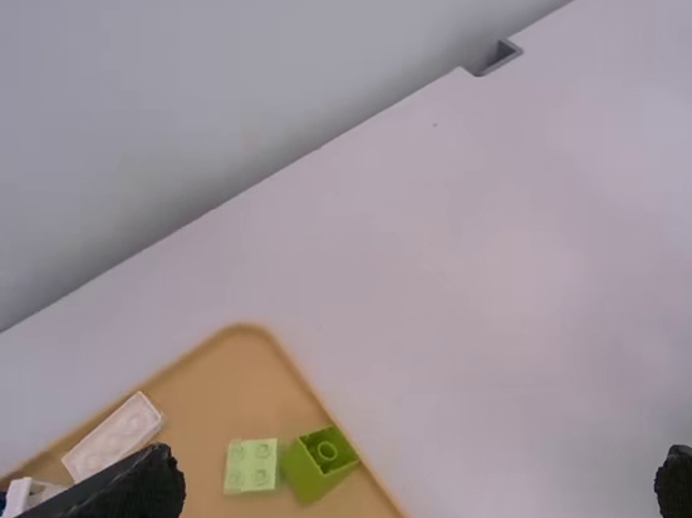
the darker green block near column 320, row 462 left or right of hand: left
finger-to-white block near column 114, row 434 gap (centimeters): 32
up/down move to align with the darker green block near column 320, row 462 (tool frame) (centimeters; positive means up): -16
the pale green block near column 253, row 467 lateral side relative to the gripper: left
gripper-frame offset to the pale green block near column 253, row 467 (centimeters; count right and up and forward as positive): (-10, -16, 16)
